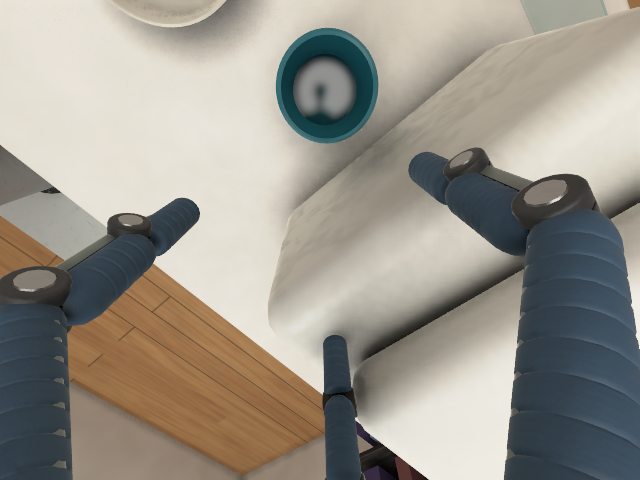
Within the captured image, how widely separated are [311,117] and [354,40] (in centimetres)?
11.7

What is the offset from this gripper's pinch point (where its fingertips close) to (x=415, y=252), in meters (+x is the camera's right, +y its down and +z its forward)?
(0.058, 0.002, 0.002)

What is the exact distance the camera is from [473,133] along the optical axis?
6.89 inches

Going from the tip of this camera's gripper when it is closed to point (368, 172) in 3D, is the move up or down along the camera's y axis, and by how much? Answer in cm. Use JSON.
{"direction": "up", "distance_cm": 6.6}

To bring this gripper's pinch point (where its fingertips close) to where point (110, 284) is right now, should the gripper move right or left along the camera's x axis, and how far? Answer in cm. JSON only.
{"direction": "left", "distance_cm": 6.2}

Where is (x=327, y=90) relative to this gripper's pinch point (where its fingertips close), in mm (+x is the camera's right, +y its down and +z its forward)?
(11, -165, 145)

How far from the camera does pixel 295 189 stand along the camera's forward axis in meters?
0.37

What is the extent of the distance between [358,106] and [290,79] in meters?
0.07

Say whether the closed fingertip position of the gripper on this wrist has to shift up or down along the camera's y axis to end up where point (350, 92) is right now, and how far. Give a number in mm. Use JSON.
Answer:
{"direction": "up", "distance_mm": 164}

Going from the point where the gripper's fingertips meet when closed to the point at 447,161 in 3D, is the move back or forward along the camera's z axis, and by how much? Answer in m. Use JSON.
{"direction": "back", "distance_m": 0.049}

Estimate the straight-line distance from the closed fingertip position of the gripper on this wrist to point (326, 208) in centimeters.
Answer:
10.8

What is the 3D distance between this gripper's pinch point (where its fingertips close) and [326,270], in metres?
0.03

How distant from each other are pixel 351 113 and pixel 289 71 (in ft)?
0.26

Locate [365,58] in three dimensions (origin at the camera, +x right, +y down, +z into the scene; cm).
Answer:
(3.4, -13.7, 22.1)

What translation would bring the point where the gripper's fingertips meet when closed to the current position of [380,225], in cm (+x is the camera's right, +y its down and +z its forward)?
(4.0, -1.4, 1.1)

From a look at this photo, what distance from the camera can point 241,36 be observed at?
0.30m

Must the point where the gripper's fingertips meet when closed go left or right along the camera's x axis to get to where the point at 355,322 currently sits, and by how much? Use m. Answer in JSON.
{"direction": "right", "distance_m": 0.026}

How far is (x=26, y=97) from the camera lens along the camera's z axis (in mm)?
320

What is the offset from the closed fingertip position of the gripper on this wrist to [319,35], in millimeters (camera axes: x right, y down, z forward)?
(3, -154, 46)

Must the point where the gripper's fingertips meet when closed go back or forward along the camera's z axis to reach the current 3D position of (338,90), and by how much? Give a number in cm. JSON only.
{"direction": "forward", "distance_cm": 14.5}
